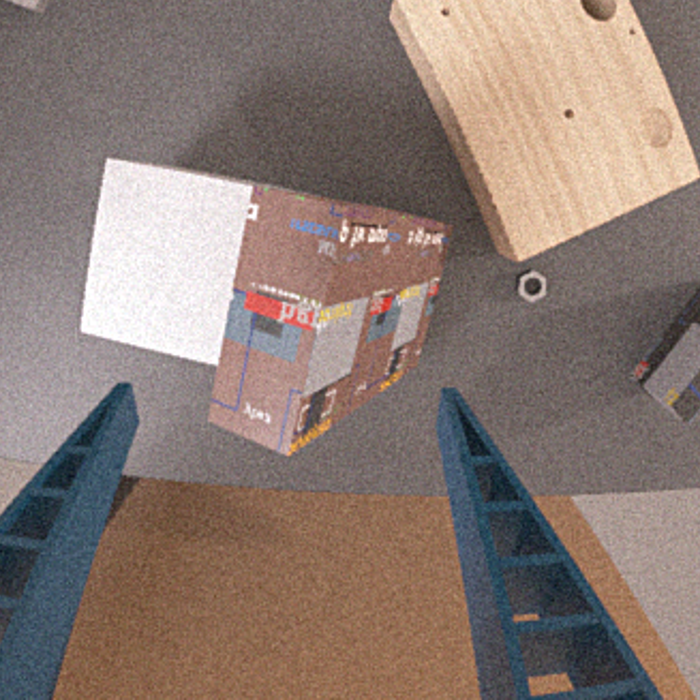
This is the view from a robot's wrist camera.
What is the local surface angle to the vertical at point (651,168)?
90 deg
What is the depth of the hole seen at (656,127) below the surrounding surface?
0.4 cm
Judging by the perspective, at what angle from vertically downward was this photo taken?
15 deg
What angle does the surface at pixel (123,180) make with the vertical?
90 deg
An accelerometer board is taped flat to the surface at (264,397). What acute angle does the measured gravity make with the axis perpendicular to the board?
22 deg
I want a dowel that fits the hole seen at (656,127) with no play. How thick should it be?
2.2 cm
